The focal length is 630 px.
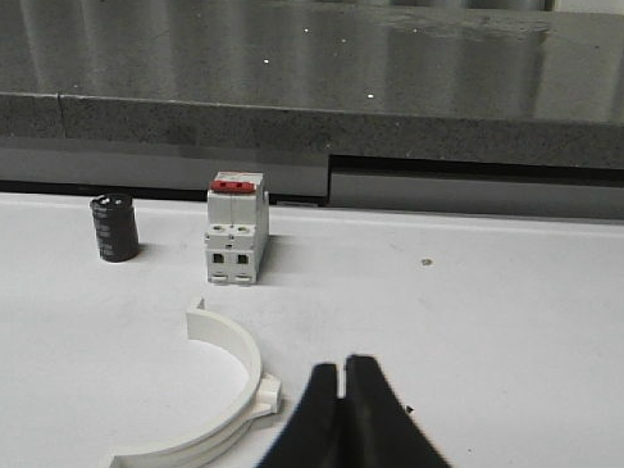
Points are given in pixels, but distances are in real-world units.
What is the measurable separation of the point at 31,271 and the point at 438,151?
1.119 feet

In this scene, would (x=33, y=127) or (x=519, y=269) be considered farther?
(x=33, y=127)

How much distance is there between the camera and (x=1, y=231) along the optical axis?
549 mm

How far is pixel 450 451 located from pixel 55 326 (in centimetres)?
27.0

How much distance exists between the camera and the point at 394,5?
1.033 metres

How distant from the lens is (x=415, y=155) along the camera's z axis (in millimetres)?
544

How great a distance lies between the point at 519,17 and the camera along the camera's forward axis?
97.6cm

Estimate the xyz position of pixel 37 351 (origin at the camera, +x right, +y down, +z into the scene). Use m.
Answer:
(-0.172, 0.074, 0.408)

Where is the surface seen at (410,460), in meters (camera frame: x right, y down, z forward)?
(0.012, 0.028, 0.079)

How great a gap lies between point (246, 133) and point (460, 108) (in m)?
0.188

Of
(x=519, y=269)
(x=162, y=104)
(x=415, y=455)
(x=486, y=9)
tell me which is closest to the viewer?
(x=415, y=455)

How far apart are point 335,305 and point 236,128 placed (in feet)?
0.622

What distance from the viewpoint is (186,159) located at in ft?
1.899

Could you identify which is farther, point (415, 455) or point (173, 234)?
point (173, 234)

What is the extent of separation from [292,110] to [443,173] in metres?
0.153

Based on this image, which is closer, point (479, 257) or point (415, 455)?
point (415, 455)

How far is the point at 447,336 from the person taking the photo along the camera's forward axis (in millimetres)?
423

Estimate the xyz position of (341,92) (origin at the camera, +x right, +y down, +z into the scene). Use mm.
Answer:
(27, -129, 580)

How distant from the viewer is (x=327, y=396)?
97 mm

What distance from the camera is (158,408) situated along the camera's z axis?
1.197 feet

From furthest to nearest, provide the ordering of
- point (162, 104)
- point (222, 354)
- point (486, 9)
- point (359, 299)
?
point (486, 9), point (162, 104), point (359, 299), point (222, 354)

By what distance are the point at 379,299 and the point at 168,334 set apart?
0.151 metres

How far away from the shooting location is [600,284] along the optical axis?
18.99 inches
